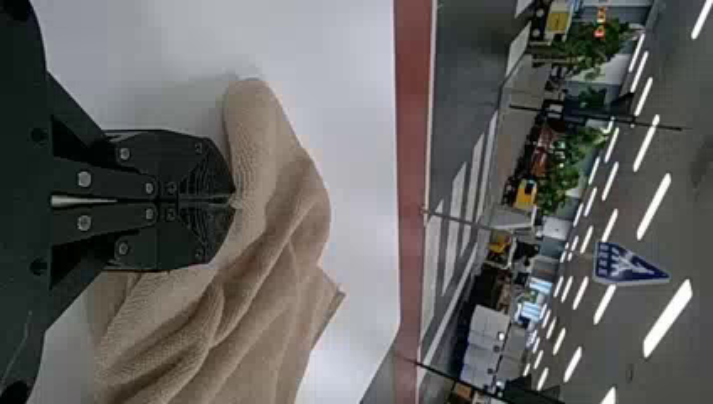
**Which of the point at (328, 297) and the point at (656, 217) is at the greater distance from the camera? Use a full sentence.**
Between the point at (328, 297) and the point at (656, 217), the object deeper in the scene is the point at (656, 217).

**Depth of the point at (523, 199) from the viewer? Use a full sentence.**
The distance between the lens and the point at (523, 199) is 342.3in.

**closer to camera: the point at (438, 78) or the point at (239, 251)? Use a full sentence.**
Of the two, the point at (438, 78) and the point at (239, 251), the one nearest the camera is the point at (239, 251).

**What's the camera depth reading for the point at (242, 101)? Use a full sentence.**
In this image, the depth of the point at (242, 101) is roughly 11.2in.

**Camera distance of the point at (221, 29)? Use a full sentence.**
The range from the camera to the point at (221, 29) is 10.5in.

